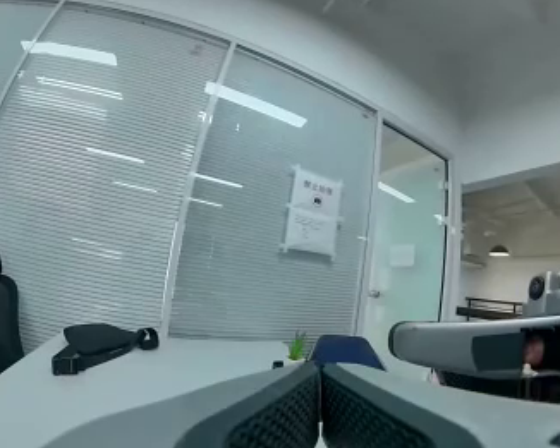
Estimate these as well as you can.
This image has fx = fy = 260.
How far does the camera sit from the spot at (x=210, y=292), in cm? approx. 118.7 centimetres
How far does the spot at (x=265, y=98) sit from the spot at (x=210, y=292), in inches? approx. 42.6 inches
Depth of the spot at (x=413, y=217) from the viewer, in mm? approx. 1816 millimetres
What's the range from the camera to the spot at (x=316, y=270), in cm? approx. 140.2 centimetres
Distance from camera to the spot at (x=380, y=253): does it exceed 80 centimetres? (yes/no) yes
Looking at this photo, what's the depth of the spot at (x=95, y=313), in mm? approx. 982 millimetres
